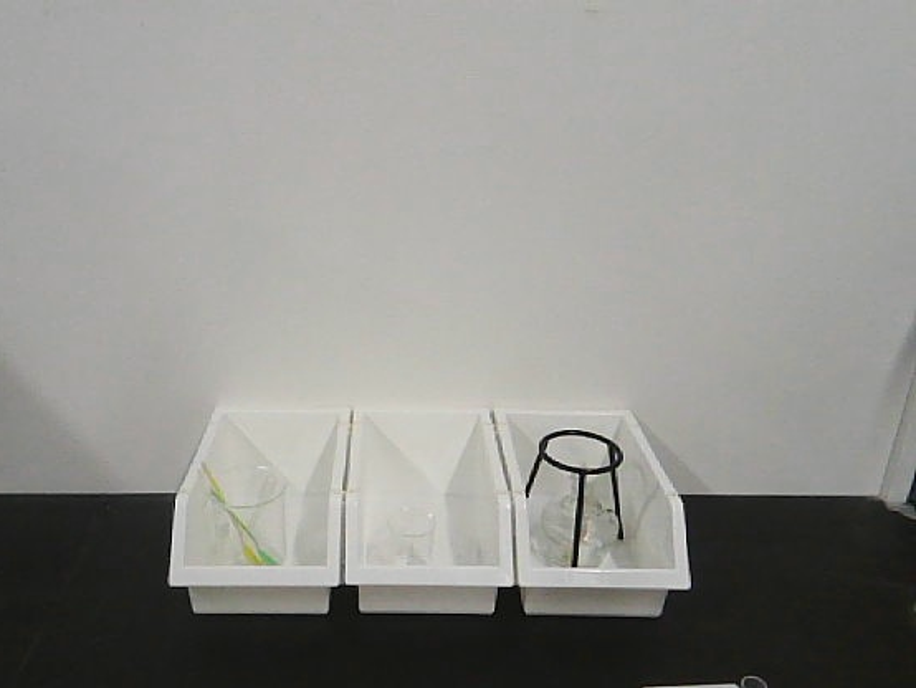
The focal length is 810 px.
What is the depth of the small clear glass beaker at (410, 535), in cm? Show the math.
Edge pixels: (386, 535), (434, 535)
Physical size: about 5.4 cm
Size in pixels = 434 - 386 = 48 px
Depth = focal length * physical size / size in pixels = 810 * 5.4 / 48 = 91.1 cm
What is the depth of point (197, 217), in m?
0.83
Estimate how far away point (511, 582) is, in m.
0.74
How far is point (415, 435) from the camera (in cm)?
92.0
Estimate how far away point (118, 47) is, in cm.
77.2
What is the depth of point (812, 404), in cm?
91.7
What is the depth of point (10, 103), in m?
0.79
